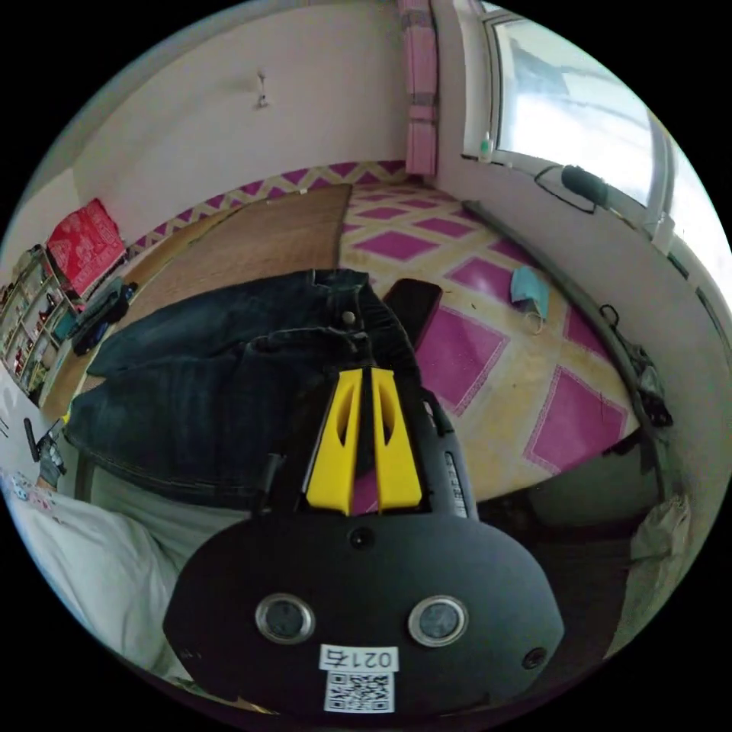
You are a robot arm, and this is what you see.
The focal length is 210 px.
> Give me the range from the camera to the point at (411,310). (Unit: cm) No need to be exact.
About 40cm
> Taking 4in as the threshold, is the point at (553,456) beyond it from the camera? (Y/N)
Y
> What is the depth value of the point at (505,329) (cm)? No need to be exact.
About 38cm
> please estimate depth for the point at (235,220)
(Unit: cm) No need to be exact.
About 117cm
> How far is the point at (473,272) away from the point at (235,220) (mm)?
About 1656mm
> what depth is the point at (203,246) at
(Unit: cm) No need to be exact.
About 89cm
